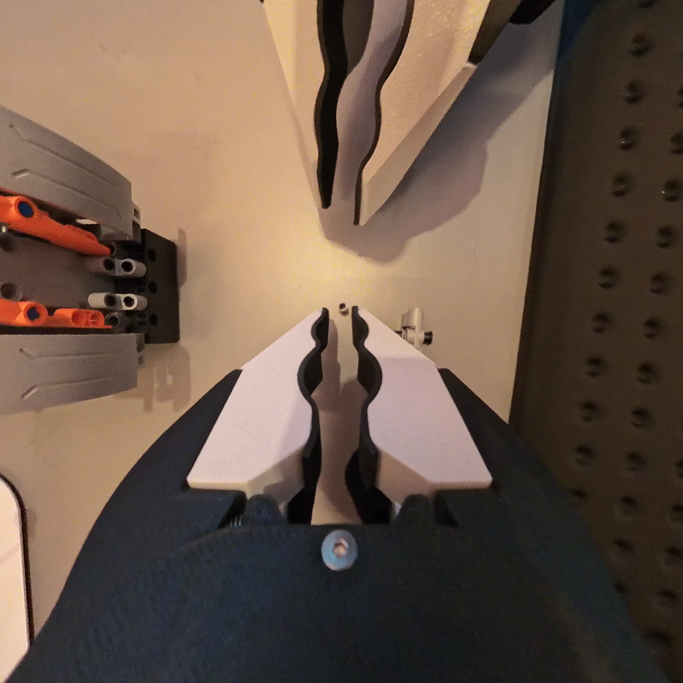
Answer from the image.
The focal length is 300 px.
Question: Looking at this photo, what's the depth of the point at (227,220) (centimetres)?
Answer: Approximately 16.9cm.

Question: Which is the closer of the two, the point at (121,15) or the point at (437,114)?
Answer: Closer: the point at (437,114)

Question: Nearer to camera: the point at (317,438), or the point at (88,199)?
Answer: Closer: the point at (317,438)

